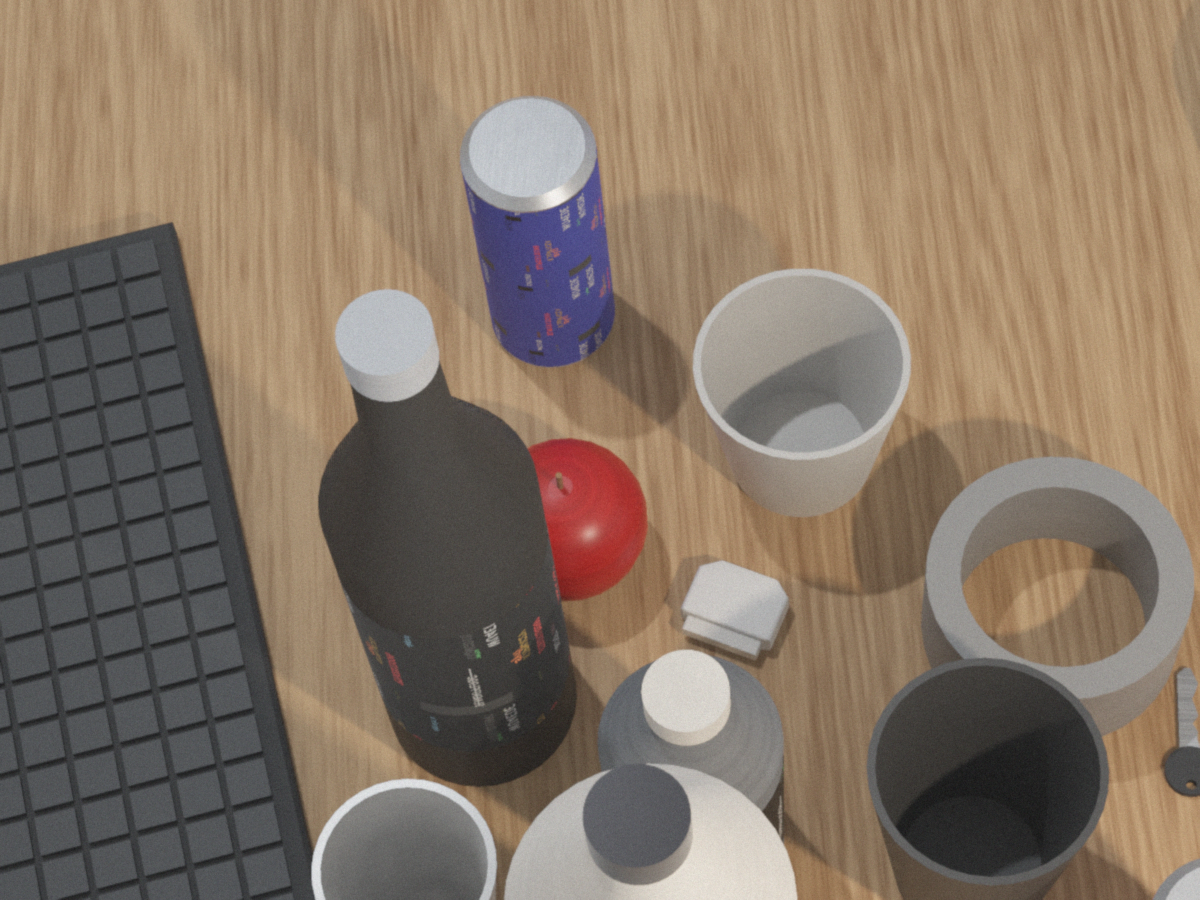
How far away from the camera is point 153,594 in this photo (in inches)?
44.52

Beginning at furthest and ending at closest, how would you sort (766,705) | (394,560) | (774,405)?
(774,405) > (766,705) > (394,560)

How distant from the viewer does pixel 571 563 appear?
42.98 inches

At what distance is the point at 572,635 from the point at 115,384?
0.223 m

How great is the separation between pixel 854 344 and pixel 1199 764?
0.704 feet

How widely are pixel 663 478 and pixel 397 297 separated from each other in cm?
32.0

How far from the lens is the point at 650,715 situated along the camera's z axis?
0.948 metres

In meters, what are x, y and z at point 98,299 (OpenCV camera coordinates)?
(-0.215, -0.064, 1.195)

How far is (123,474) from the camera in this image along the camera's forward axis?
3.794 ft

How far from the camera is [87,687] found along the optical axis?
111.4 centimetres

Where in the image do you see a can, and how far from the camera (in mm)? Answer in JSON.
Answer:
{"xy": [540, 229], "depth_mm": 1081}

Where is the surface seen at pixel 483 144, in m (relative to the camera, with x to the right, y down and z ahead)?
(-0.045, -0.118, 1.079)

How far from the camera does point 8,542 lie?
45.10 inches

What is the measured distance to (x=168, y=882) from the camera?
3.528ft

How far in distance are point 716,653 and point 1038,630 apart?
0.424ft

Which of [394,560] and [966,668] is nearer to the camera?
[394,560]

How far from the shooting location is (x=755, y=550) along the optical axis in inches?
44.95

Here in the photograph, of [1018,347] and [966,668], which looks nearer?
[966,668]
